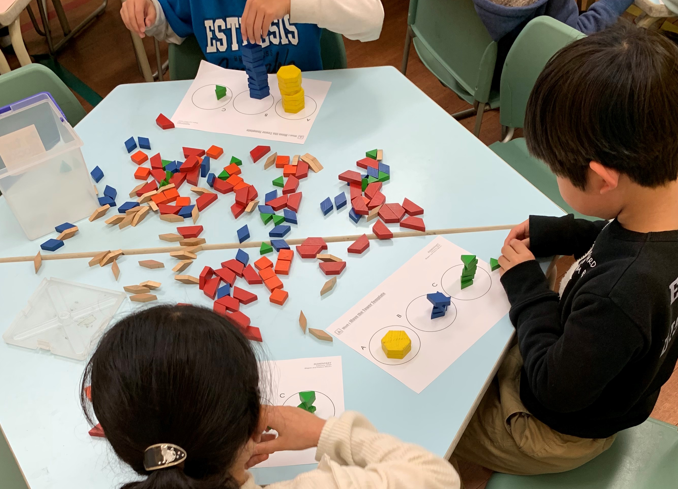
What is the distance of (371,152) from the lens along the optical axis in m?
1.43

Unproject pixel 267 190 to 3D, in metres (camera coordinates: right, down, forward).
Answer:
(-0.17, -0.13, 1.39)

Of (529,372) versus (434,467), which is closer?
(434,467)

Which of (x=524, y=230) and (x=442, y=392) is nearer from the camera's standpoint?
(x=442, y=392)

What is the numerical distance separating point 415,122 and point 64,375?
39.3 inches

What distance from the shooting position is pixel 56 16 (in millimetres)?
3681

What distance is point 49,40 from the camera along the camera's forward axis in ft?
10.7

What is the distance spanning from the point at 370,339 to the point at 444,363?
0.14 metres

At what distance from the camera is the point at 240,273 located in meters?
1.23

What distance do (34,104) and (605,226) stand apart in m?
1.22

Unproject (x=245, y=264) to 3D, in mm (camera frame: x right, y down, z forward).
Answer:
(-197, 42, 1246)

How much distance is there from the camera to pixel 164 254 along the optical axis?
4.23ft

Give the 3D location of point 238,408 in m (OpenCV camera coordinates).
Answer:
(-0.13, 0.21, 0.77)

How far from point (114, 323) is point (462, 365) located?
26.2 inches

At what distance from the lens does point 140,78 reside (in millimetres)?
3155

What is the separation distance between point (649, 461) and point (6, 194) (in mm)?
1416

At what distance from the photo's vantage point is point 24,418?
1.03 metres

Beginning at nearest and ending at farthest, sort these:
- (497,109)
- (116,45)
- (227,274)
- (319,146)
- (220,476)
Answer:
(220,476) < (227,274) < (319,146) < (497,109) < (116,45)

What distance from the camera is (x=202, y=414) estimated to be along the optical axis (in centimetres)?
73

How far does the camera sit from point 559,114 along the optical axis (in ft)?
2.98

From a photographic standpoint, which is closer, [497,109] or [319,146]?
[319,146]

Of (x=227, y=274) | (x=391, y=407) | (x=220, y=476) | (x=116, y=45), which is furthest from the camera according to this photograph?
(x=116, y=45)

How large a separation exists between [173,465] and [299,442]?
251mm
